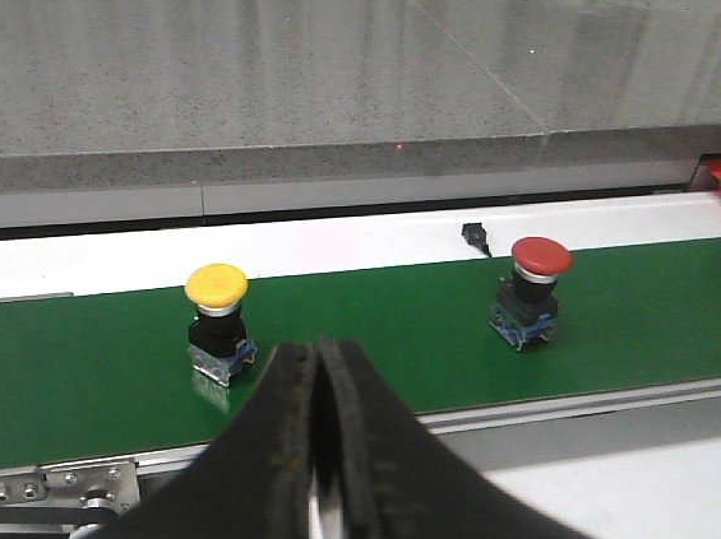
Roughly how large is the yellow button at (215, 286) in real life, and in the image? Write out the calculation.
True span ≈ 3.6 cm
Opposite edges: (185, 286), (246, 286)
Apparent span = 246 − 185 = 61 px
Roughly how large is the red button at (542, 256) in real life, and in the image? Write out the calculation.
True span ≈ 3.7 cm
Opposite edges: (513, 256), (572, 256)
Apparent span = 572 − 513 = 59 px
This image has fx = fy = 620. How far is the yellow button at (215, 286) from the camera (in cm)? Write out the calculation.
Depth = focal length × true span ÷ apparent span = 620 × 3.6 ÷ 61 = 36.6 cm
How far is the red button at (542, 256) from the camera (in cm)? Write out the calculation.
Depth = focal length × true span ÷ apparent span = 620 × 3.7 ÷ 59 = 38.9 cm
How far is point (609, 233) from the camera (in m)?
0.69
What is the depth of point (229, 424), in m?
0.09
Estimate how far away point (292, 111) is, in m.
0.69
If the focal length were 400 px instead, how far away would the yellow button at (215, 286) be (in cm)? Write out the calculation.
Depth = focal length × true span ÷ apparent span = 400 × 3.6 ÷ 61 = 23.6 cm
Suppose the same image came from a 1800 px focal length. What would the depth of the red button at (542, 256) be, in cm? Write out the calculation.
Depth = focal length × true span ÷ apparent span = 1800 × 3.7 ÷ 59 = 112.9 cm
